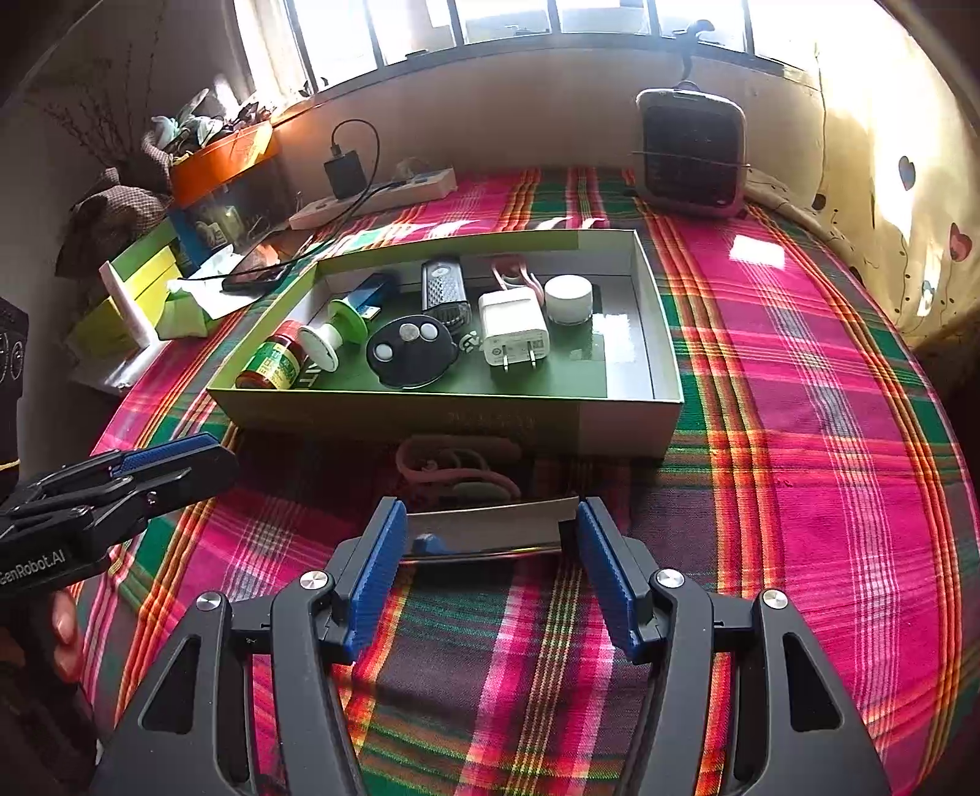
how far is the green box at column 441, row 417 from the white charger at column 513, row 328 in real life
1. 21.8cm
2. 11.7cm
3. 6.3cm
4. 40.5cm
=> 3
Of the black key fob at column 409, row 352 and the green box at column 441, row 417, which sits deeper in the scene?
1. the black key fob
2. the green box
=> 1
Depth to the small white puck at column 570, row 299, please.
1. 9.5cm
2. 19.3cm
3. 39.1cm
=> 2
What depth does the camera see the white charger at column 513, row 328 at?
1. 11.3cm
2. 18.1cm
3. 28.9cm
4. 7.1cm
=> 2
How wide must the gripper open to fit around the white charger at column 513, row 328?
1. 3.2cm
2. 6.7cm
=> 1
